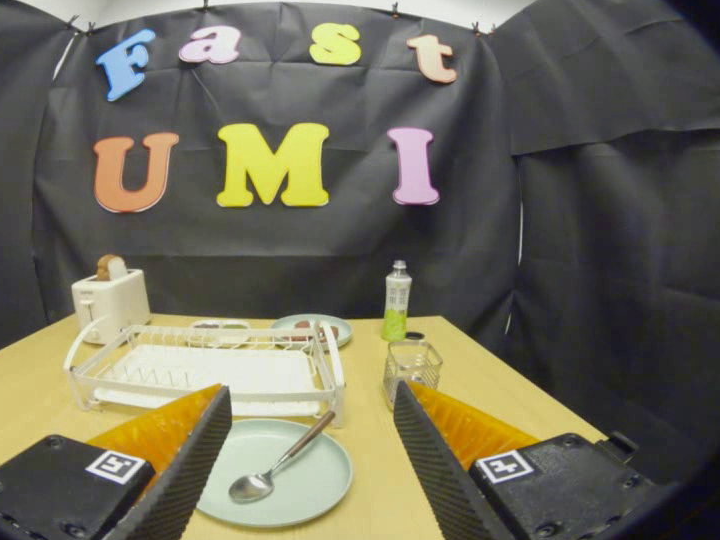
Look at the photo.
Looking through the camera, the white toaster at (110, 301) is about 21.1 inches away.
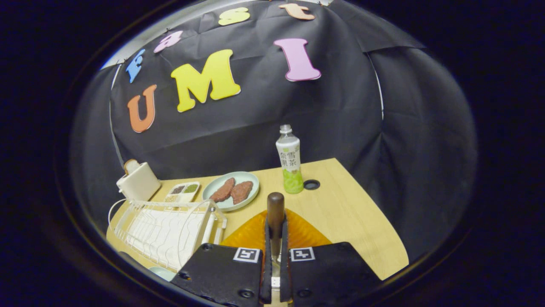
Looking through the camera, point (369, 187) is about 27.9 inches away.
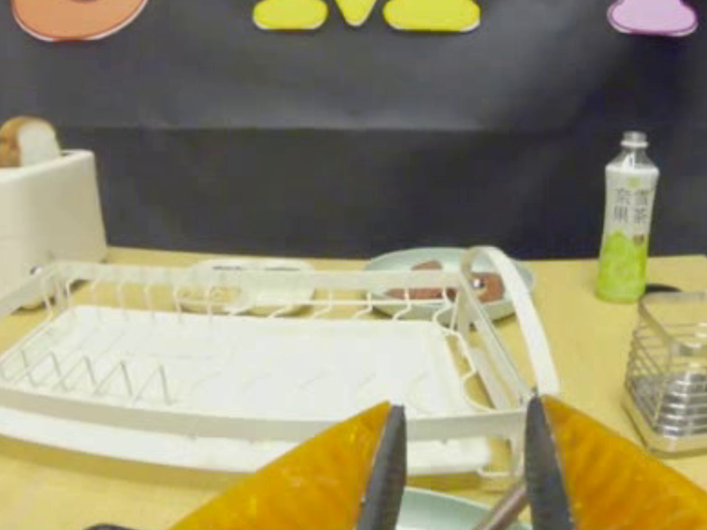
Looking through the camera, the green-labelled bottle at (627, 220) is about 22.9 inches away.
